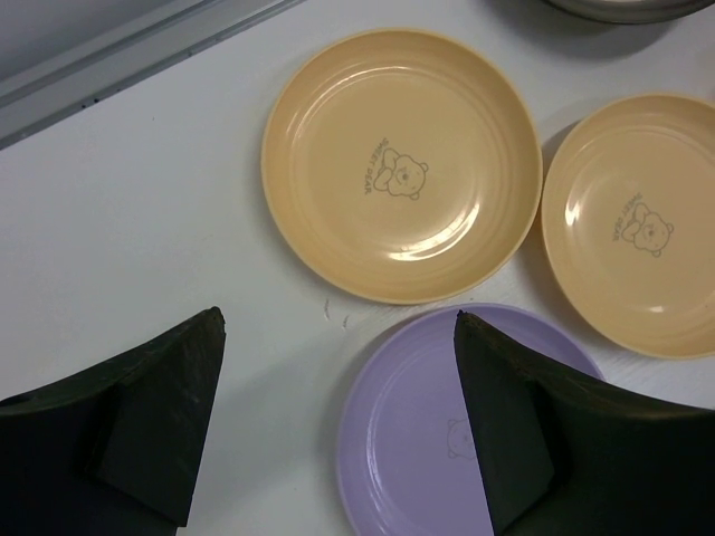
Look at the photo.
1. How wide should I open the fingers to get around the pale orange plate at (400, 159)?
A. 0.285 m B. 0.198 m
B
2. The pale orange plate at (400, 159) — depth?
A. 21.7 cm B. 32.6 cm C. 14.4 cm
B
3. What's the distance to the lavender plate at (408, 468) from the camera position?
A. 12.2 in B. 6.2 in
A
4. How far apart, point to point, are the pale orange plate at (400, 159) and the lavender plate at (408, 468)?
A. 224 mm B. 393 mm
A
